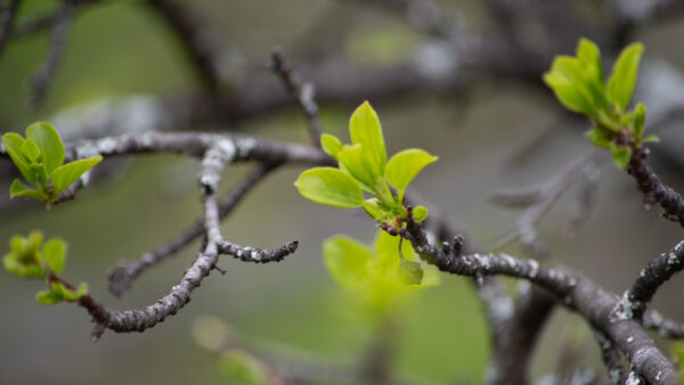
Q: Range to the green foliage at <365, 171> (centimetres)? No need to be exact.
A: About 32 centimetres from the camera.
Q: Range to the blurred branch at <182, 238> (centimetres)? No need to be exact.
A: About 40 centimetres from the camera.
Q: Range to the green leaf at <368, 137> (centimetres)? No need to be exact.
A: About 32 centimetres from the camera.
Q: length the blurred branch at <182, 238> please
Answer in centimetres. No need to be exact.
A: That's around 9 centimetres.
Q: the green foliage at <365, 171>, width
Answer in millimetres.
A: About 48 millimetres.
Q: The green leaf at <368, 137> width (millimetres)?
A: 11 millimetres or so.
